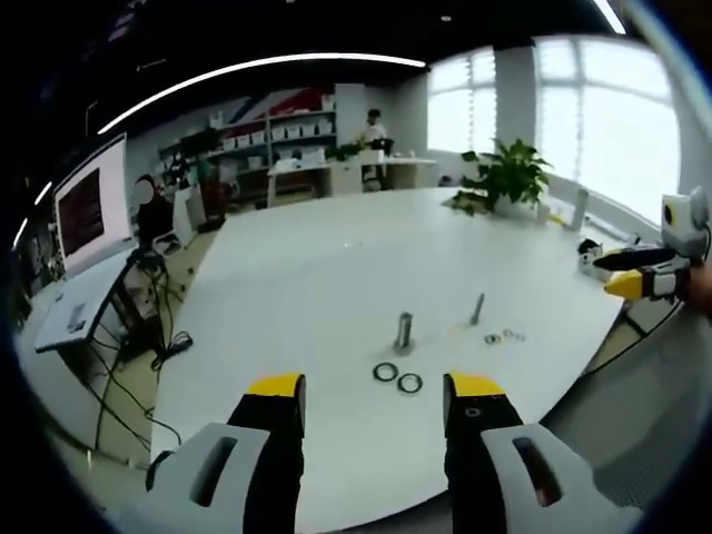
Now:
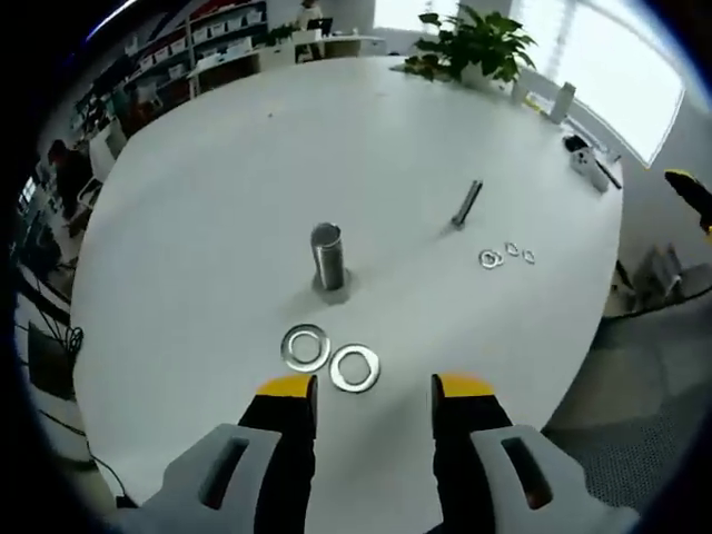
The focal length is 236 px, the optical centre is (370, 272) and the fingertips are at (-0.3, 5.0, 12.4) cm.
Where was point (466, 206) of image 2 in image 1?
[477, 309]
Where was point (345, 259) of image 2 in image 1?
[410, 336]
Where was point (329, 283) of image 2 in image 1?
[403, 342]
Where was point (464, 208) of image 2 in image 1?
[476, 311]
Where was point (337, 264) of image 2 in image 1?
[409, 330]
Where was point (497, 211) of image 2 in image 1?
[502, 312]
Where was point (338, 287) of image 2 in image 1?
[406, 346]
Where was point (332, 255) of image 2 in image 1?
[407, 327]
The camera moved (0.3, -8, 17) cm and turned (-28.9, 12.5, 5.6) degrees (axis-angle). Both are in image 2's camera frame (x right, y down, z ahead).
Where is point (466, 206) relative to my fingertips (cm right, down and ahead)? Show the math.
Match in image 1: (477, 309)
Lens distortion: too large to triangulate
Estimated depth ≈ 20.2 cm
Right of the camera ≈ 8.9 cm
Down from the camera ≈ -6.2 cm
Offset = (right, down, depth) − fingertips = (8.9, -6.2, 20.2) − (-0.3, 5.0, 12.4) = (9.2, -11.2, 7.8) cm
If I closed now, would that point be between the fingertips? no
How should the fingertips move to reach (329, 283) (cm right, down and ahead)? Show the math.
Match in image 1: (403, 342)
Lens distortion: small
With the camera's turn undone = (403, 342) rotated by (28.9, -12.5, -5.6) degrees = (351, 219)
Parallax in y = 219 − 283 = -64 px
Pixels from centre = 219 − 272 = -53 px
Depth = (focal length × move down − pixels from centre × move ahead) ÷ parallax = (236 × (-8) − (-53) × 17) ÷ (-64) = (-1888 − (-901)) ÷ (-64) = -987 ÷ (-64) = 15.4 cm
Right of the camera = (x − centre x) × depth ÷ focal length = (329 − 370) × 15.4 ÷ 236 = -2.7 cm
Down from the camera = (y − centre y) × depth ÷ focal length = (283 − 272) × 15.4 ÷ 236 = 0.7 cm
Offset = (right, down, depth) − fingertips = (-2.7, 0.7, 15.4) − (-0.3, 5.0, 12.4) = (-2.4, -4.3, 3.0) cm
If I closed now, would that point be between the fingertips? no
